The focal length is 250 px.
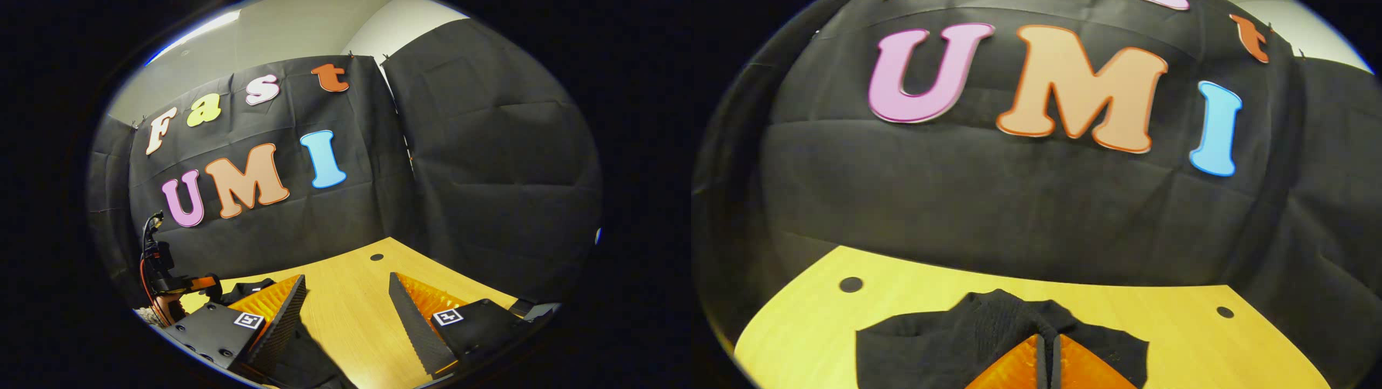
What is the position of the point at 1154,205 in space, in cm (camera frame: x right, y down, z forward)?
(27.6, 2.4, 52.8)

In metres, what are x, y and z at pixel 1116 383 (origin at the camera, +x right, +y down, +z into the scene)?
(0.031, 0.086, 0.067)

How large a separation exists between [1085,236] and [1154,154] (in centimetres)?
26.4

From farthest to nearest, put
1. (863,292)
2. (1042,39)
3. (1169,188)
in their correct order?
(1169,188), (1042,39), (863,292)

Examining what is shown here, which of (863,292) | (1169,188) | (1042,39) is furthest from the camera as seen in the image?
(1169,188)

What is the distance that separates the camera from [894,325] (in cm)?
26.0

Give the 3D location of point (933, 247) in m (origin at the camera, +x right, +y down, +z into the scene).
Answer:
(-0.232, 0.126, 0.501)

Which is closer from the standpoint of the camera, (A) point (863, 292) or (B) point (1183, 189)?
(A) point (863, 292)

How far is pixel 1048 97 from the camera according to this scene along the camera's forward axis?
456mm

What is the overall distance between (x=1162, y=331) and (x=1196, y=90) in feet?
2.126

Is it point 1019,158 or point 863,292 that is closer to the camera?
point 863,292

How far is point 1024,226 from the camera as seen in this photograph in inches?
19.79

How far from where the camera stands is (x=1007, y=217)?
0.494m

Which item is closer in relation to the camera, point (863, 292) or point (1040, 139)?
point (863, 292)

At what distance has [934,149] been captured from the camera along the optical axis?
0.464m

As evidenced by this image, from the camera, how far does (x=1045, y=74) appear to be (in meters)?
0.442

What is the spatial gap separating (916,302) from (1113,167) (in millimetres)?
485

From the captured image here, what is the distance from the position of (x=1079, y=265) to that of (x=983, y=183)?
30.3 centimetres

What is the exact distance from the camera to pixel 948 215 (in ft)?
1.601

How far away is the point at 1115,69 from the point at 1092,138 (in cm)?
18.8

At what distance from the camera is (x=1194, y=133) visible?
0.496 meters

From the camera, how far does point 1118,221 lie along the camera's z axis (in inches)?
20.80

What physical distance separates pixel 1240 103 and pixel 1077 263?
697 millimetres
